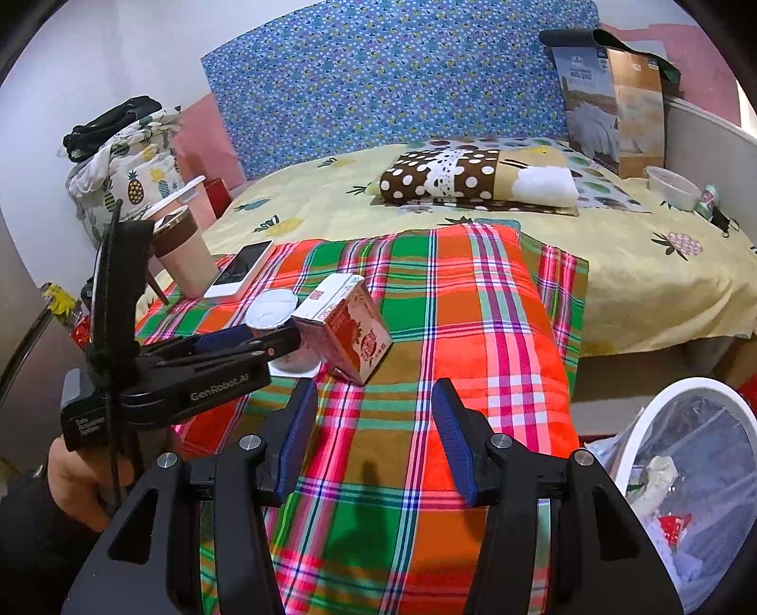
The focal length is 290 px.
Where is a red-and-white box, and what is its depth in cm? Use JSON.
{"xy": [340, 321], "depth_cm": 19.9}
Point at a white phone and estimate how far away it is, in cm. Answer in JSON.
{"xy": [230, 287], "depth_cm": 37.9}
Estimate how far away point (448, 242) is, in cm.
33.9
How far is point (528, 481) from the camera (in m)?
0.060
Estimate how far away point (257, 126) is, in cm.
115.0
